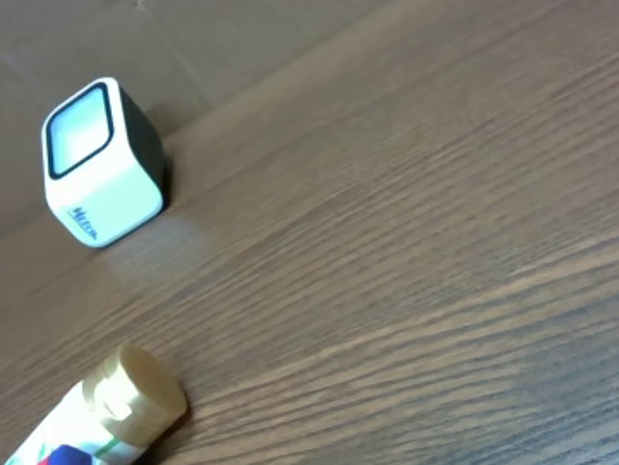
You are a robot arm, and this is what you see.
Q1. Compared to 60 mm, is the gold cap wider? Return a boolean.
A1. false

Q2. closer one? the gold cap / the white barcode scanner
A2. the gold cap

